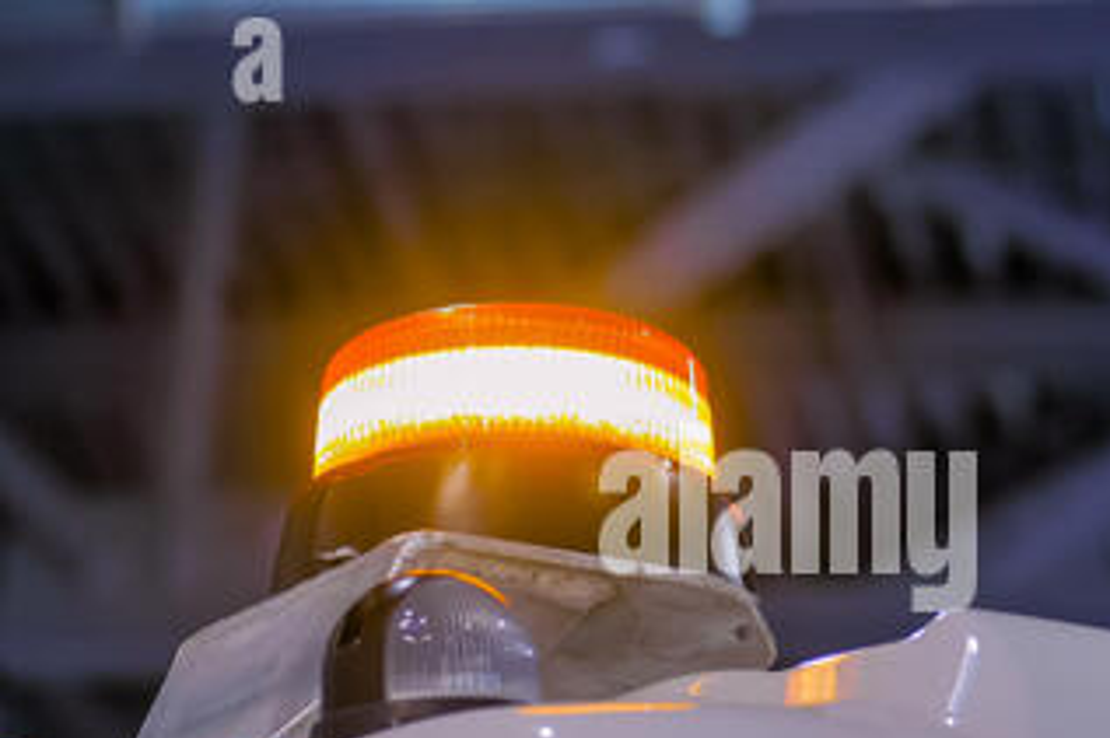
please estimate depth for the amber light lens Approximately 42.5 inches.
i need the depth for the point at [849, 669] Approximately 37.1 inches.
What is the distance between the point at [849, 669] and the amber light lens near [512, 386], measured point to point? Approximately 7.9 inches.
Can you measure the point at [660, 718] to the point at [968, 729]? Approximately 3.6 inches.
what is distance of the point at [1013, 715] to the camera Approximately 35.7 inches.
